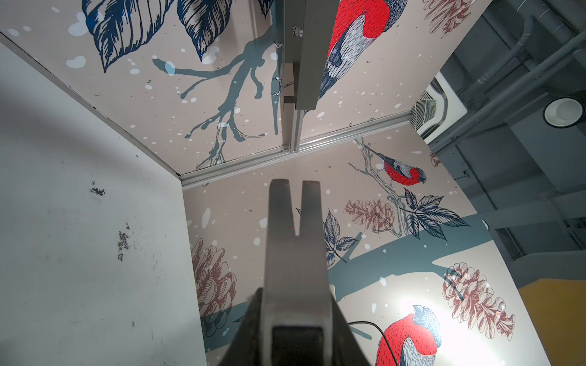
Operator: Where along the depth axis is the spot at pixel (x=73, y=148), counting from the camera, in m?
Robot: 0.31m, roughly.
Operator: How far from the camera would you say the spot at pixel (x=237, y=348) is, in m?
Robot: Roughly 0.06m from the viewpoint.
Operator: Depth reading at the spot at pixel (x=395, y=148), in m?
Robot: Its depth is about 0.83m.
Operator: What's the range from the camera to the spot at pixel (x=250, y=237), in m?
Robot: The depth is 0.70m.
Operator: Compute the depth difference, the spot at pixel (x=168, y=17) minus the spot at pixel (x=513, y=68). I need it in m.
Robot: About -1.26m.
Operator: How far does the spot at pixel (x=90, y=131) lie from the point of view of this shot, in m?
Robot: It's roughly 0.35m from the lens.
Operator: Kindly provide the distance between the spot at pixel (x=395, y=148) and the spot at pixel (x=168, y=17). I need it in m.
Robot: Approximately 0.80m.
